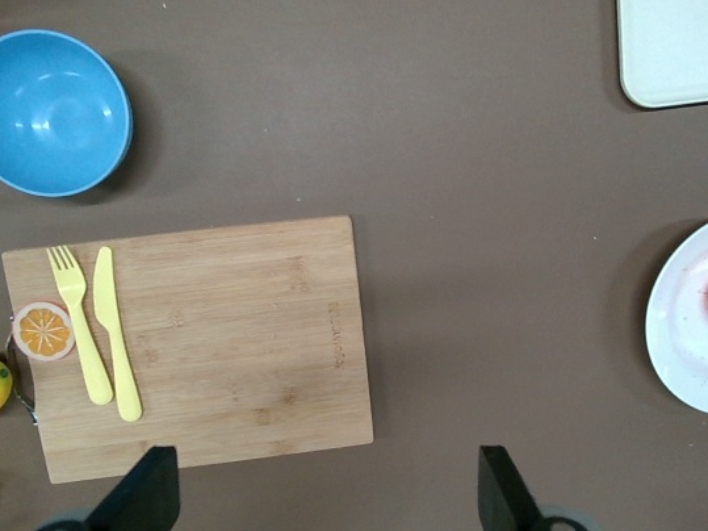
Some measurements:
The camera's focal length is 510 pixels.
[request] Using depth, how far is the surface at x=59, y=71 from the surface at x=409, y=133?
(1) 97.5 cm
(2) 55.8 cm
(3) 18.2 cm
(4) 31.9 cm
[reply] (4) 31.9 cm
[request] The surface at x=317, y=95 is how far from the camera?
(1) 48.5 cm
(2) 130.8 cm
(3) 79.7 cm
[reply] (1) 48.5 cm
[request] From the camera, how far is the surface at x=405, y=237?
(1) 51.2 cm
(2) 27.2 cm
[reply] (1) 51.2 cm
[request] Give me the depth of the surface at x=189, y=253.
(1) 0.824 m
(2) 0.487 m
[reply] (2) 0.487 m
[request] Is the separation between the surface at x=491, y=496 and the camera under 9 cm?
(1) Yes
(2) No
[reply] (2) No
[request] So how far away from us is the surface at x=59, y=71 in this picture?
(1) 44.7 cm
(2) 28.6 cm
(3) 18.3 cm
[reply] (1) 44.7 cm
